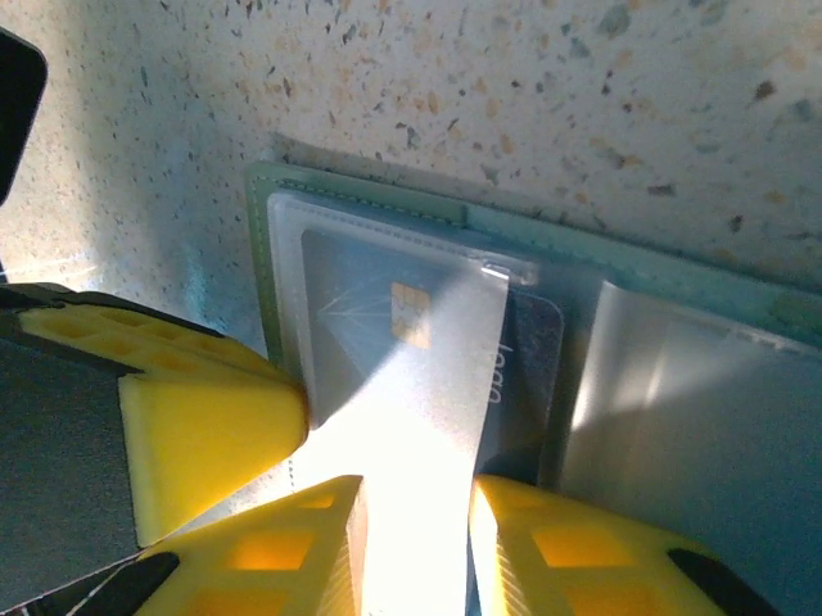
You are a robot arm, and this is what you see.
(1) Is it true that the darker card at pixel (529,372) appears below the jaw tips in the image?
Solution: No.
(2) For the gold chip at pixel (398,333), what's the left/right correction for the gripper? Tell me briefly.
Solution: 4 mm to the left.
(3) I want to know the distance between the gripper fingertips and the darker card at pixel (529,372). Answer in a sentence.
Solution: It's 36 mm.
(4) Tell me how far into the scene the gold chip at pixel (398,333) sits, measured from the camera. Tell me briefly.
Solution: 90 mm, roughly.
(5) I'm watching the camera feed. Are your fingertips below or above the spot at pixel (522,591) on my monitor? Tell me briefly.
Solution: In the camera image, the fingertips are above the spot at pixel (522,591).
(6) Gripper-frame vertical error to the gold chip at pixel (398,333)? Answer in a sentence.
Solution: Jog 29 mm up.
